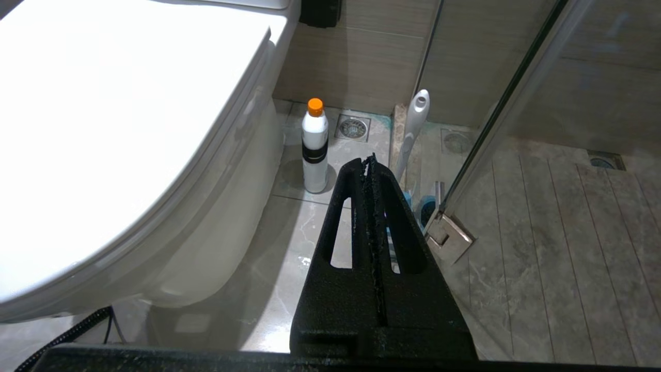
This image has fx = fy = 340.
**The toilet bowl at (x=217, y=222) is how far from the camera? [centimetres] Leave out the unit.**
66.2

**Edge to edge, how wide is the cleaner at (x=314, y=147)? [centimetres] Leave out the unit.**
5.9

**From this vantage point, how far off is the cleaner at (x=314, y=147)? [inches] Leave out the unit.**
29.3

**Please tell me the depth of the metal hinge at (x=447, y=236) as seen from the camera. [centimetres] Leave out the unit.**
50.3

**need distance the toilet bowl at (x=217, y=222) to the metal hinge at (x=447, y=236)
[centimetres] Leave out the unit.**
43.1

